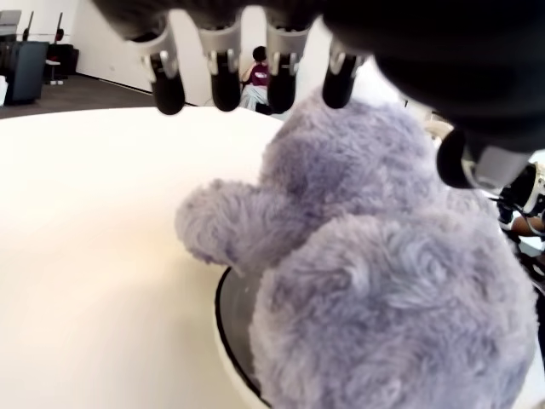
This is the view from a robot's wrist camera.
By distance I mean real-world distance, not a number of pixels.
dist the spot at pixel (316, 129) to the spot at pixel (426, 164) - 49 millimeters.
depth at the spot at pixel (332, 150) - 143 millimeters.
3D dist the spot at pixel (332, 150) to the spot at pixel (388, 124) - 28 millimeters.
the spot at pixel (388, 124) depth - 143 millimeters.
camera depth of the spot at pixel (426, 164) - 136 millimeters.
